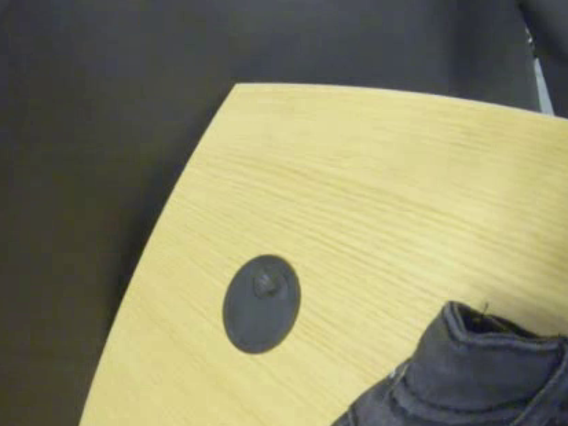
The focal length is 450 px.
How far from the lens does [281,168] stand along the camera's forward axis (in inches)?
10.54

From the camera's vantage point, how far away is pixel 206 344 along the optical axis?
0.25m

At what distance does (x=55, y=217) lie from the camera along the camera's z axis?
271 millimetres

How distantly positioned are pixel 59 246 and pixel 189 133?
134mm

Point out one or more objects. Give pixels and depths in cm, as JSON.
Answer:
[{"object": "table", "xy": [482, 186], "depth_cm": 17.7}]

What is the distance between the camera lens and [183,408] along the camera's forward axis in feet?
0.80

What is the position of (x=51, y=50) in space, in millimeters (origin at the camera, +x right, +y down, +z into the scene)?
(-144, -127, 232)

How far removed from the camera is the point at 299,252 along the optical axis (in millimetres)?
230

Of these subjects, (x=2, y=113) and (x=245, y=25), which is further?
(x=245, y=25)

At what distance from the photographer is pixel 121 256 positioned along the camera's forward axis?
321mm

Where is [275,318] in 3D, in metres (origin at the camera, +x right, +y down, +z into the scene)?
(-0.005, 0.062, 0.221)

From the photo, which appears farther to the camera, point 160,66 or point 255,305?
point 160,66

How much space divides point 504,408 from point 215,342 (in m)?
0.17

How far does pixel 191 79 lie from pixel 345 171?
0.16 meters

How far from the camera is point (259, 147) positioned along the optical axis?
292mm

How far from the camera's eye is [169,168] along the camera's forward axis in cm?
33.2

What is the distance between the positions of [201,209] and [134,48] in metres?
0.14

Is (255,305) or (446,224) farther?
(255,305)
